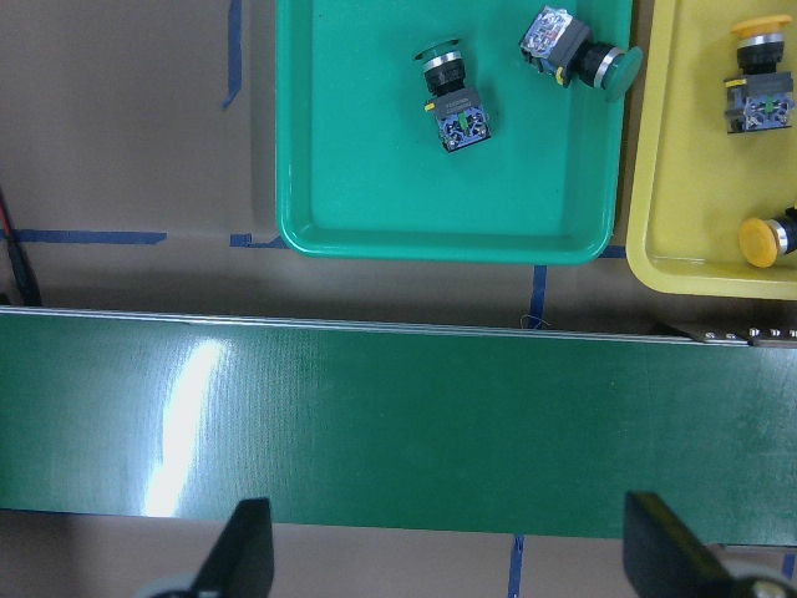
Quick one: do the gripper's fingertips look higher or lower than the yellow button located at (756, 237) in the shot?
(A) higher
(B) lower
(B)

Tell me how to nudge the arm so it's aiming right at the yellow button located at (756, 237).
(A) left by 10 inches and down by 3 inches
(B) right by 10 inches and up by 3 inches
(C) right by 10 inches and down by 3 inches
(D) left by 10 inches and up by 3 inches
(B)

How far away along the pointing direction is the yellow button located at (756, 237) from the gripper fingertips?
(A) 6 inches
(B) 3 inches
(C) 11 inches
(C)

